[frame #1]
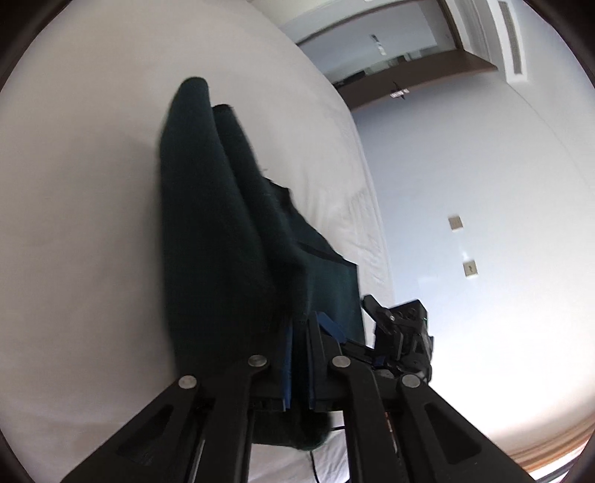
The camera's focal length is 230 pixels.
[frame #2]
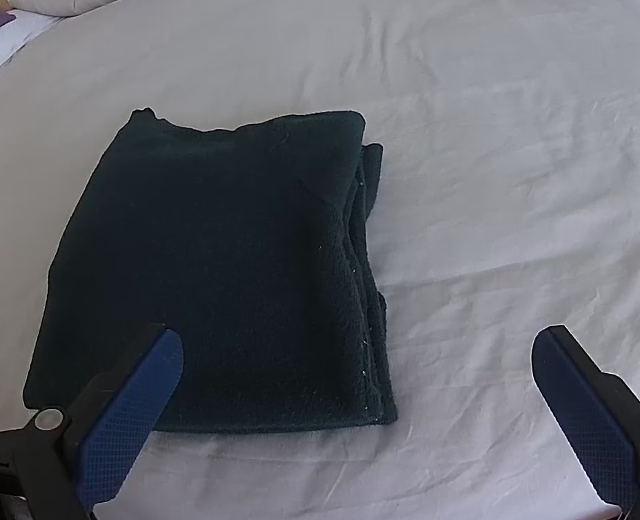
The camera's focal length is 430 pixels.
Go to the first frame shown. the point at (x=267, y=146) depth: 0.36m.
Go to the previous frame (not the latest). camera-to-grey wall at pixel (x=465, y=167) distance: 1.25m.
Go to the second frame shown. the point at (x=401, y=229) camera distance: 0.32m.
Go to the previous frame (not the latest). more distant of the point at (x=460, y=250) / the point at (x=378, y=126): The point at (x=378, y=126).
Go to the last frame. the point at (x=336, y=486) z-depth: 0.23m.
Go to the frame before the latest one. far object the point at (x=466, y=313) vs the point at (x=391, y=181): The point at (x=391, y=181).
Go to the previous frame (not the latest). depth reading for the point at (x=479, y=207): 1.16m.
